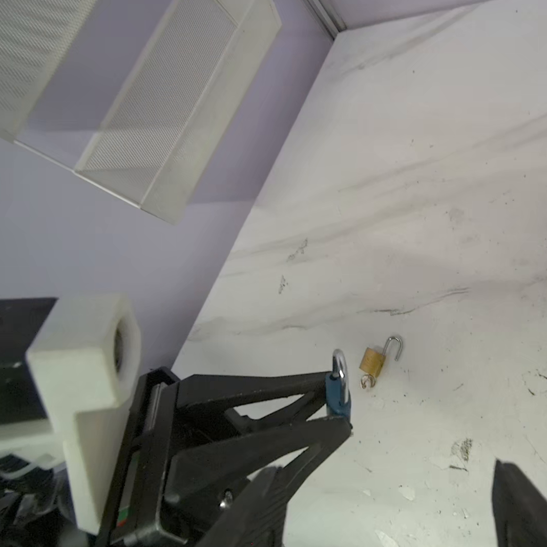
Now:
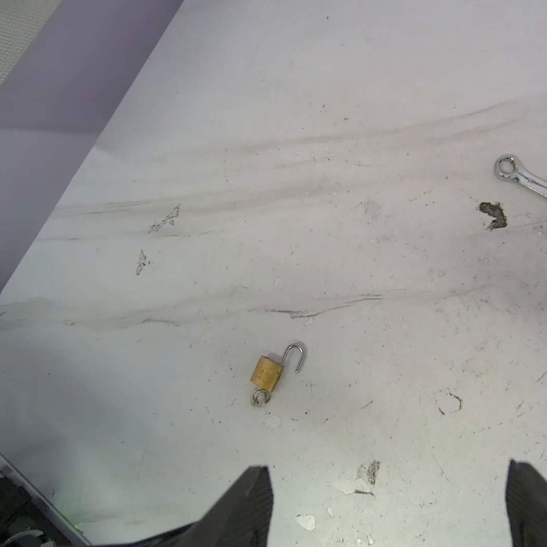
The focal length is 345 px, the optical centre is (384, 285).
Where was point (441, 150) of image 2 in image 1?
[518, 153]
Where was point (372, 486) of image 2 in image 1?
[466, 462]
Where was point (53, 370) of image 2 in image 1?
[227, 367]
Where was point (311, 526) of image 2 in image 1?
[411, 496]
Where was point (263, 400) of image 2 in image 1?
[369, 385]
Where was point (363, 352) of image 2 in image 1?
[453, 340]
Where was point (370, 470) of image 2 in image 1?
[463, 447]
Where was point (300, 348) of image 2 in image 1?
[398, 339]
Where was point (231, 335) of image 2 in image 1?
[344, 333]
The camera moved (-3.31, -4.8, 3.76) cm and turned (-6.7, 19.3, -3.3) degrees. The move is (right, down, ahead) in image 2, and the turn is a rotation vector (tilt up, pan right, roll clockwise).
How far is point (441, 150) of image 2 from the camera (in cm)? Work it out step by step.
Match in image 1: (518, 153)
Lens distortion: small, but non-square pixels can throw off triangulation
Estimated depth ≈ 36.0 cm
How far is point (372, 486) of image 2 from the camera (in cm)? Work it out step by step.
Match in image 1: (466, 462)
Lens distortion: small, but non-square pixels can throw off triangulation
Estimated depth ≈ 29.3 cm
